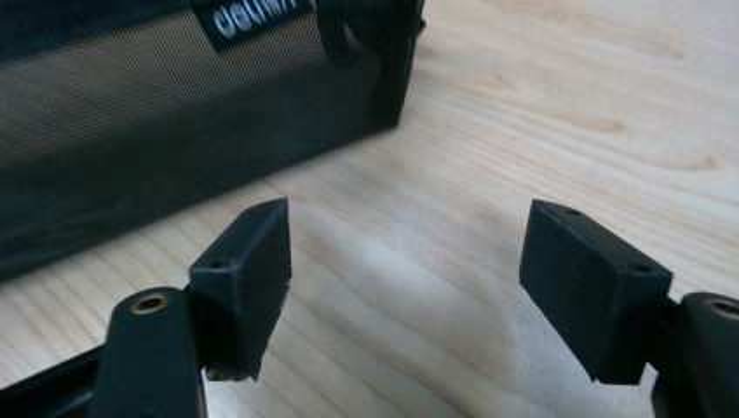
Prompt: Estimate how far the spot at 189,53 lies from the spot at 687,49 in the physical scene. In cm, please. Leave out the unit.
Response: 20.7

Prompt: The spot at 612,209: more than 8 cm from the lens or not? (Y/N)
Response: Y

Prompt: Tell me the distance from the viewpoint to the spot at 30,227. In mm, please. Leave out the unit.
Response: 115

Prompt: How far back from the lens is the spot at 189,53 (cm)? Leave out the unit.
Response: 10.8

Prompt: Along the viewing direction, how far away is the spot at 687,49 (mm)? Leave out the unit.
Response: 170

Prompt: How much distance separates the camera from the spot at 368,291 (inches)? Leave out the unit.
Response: 4.6

